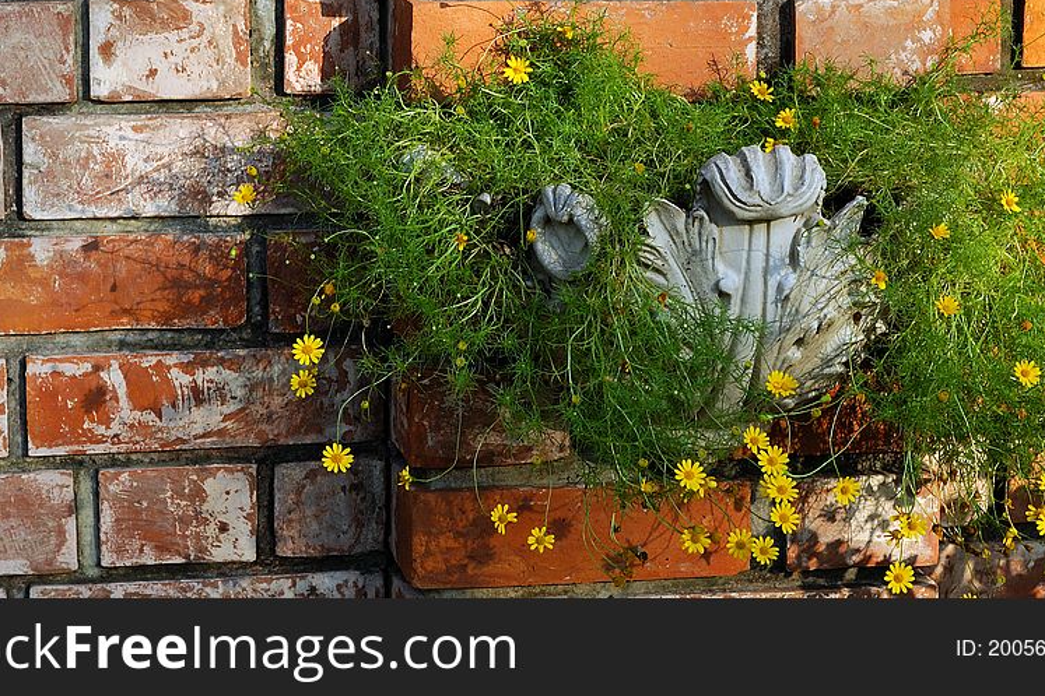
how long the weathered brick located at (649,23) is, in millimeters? 205 millimetres
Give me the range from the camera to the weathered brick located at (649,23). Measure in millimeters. 1185 millimetres
